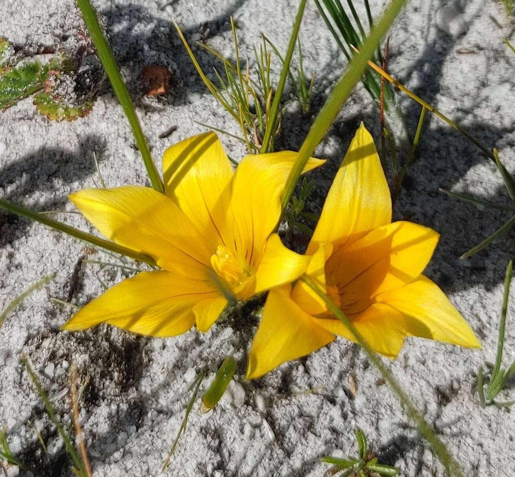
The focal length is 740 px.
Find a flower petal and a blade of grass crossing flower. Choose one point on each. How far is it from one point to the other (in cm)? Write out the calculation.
Flower petal: pixel (146, 304), depth ~ 11.1 cm
Blade of grass crossing flower: pixel (393, 385), depth ~ 9.5 cm
Gap across the image ~ 3.6 cm
Depth gap = 11.1 - 9.5 = 1.6 cm
Distance = sqrt(gap across the image**2 + depth gap**2) = sqrt(3.6**2 + 1.6**2) = 3.9 cm
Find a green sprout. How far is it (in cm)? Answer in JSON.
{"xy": [254, 90], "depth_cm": 14.8}
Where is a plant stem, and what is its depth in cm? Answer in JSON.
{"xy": [432, 109], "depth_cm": 13.3}
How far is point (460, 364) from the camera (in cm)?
14.0
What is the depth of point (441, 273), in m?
0.146
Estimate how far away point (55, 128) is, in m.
0.157
